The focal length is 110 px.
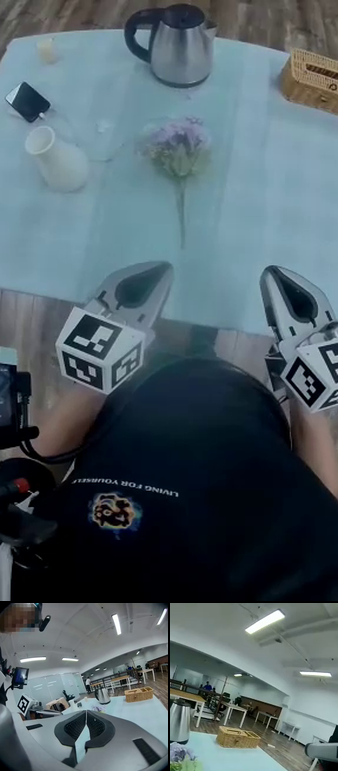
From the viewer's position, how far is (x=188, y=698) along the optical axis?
88.94 inches

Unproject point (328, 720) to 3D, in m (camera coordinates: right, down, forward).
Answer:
(3.007, 1.147, 3.814)

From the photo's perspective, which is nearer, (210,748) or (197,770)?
(197,770)

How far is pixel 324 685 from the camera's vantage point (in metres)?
4.55

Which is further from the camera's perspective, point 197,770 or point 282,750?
point 282,750

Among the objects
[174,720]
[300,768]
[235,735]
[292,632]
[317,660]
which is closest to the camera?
[174,720]

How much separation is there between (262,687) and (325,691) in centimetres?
301.4

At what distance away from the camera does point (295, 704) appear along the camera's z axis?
522.7 centimetres

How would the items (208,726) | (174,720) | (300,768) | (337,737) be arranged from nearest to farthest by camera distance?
(174,720), (337,737), (300,768), (208,726)

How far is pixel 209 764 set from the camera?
0.36 meters

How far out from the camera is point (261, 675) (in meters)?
4.62

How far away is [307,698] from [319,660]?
5.927ft

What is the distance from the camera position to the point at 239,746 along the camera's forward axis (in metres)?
0.63

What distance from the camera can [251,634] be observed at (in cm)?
407.1

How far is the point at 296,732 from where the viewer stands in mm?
4582

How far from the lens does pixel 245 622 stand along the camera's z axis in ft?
10.87

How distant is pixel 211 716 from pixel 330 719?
4573mm

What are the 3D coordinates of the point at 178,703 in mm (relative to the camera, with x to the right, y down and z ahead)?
(-365, 62, 465)

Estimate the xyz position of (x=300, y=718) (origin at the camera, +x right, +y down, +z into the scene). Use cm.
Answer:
(217.4, 134.8, 476.3)

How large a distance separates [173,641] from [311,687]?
18.310ft

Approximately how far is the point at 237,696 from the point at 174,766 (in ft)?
17.27

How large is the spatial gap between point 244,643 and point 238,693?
2.40 m

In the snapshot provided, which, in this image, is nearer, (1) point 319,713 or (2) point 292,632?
(2) point 292,632
